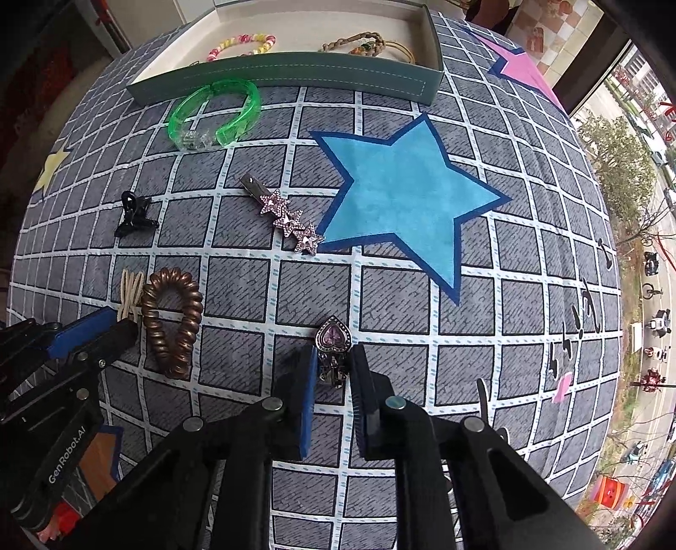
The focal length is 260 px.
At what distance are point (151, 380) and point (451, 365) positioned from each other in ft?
0.584

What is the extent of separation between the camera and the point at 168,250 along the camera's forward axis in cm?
14.0

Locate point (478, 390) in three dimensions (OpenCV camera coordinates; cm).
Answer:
(8.4, 5.8, 12.3)

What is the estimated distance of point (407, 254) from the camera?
0.448 ft

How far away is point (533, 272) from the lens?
132 millimetres

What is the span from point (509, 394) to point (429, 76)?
21.6 centimetres

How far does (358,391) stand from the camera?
3.45 inches

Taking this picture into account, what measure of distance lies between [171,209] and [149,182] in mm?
42

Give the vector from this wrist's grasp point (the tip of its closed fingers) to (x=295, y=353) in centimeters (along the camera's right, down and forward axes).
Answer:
(-1.9, -0.3, 0.0)

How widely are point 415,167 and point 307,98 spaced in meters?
0.097

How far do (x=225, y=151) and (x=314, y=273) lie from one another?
109mm

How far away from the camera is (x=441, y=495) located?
3.9 centimetres

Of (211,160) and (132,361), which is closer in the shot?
(132,361)

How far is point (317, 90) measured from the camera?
159 millimetres

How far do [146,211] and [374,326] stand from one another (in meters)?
0.165

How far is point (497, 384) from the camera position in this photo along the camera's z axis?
123 mm

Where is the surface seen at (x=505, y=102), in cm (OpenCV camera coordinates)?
(16.8, -17.9, 15.7)

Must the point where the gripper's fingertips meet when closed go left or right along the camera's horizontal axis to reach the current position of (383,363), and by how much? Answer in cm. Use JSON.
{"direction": "right", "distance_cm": 2.6}

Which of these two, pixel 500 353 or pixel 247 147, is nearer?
pixel 500 353

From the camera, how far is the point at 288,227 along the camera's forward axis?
134 millimetres

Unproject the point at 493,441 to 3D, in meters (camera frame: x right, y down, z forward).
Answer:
(0.046, 0.043, 0.053)

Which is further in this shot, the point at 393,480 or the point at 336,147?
the point at 336,147

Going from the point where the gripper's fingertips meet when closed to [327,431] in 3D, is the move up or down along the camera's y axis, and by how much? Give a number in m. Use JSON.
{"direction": "down", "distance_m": 0.038}

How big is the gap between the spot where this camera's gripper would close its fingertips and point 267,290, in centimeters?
5.0

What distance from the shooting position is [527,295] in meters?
0.131
